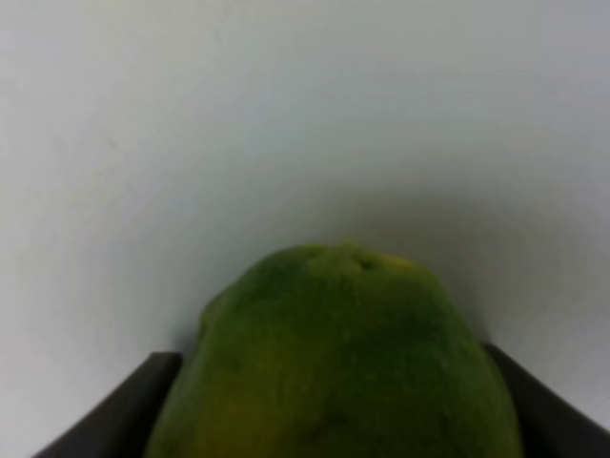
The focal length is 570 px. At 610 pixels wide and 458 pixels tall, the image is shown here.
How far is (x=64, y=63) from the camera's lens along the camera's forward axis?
109 millimetres

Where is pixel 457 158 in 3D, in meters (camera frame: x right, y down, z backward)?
(0.030, -0.014, -0.112)

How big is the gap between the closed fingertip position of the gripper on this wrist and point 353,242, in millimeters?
29

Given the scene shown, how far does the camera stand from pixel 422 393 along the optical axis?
81mm

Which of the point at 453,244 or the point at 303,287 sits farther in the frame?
the point at 453,244

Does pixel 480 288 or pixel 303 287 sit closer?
pixel 303 287

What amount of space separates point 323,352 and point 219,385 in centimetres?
1.7

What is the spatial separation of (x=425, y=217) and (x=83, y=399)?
86 mm

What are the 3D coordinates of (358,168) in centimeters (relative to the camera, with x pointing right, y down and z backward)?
(1.1, -1.3, -11.3)

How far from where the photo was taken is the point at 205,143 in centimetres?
11.3

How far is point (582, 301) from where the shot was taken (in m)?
0.120

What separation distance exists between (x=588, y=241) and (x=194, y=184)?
8.0cm

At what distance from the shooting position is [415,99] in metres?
0.109

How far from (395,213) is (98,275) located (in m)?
0.063

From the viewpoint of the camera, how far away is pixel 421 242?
11.8 cm

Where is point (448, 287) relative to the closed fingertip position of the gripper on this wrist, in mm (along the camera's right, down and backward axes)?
(26, -19, -1)

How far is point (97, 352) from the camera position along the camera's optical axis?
0.128m

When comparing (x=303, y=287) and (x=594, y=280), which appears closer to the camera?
(x=303, y=287)

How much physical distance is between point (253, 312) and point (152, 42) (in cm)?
5.4

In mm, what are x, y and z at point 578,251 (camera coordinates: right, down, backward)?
(55, 4, -117)

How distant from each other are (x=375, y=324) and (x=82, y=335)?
71 millimetres

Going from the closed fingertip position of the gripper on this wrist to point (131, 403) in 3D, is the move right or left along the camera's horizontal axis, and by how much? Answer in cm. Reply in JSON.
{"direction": "left", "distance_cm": 3.3}

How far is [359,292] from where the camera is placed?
0.092 metres

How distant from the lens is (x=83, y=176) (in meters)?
0.115
